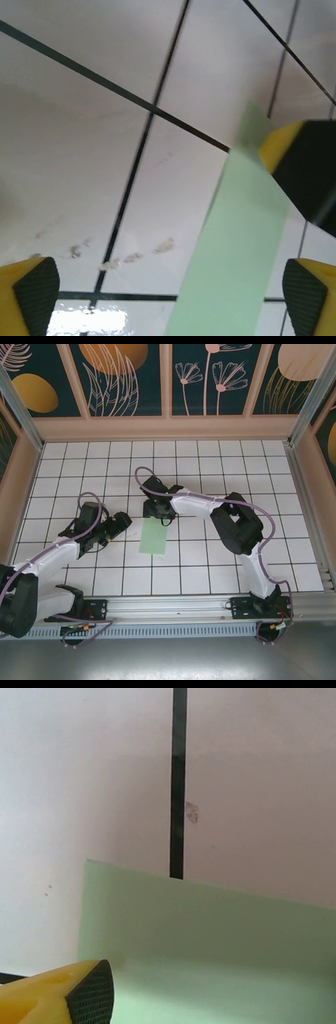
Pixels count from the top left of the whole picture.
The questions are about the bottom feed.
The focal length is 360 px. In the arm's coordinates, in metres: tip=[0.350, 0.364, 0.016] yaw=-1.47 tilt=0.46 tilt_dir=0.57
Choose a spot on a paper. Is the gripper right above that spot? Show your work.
Paper: at (242, 935)
Going straight down, the gripper lands at: (234, 968)
Gap right in the image ≈ 0.003 m
Gap up in the image ≈ 0.010 m
Image right, in the arm's axes = (cos(yaw), sin(yaw)) = (cos(-1.47), sin(-1.47)) = (0.101, -0.995)
Image up, in the arm's axes = (-sin(yaw), cos(yaw)) = (0.995, 0.101)
Move = gap right · image right + gap up · image up = 0.003 · (0.101, -0.995) + 0.010 · (0.995, 0.101) = (0.010, -0.002) m
New position = tip + move = (0.350, 0.364) + (0.010, -0.002) = (0.360, 0.362) m
Distance to move = √(0.010² + (-0.002)²) = 0.010 m
Lined up (within 0.02 m)? 0.010 < 0.02, so yes
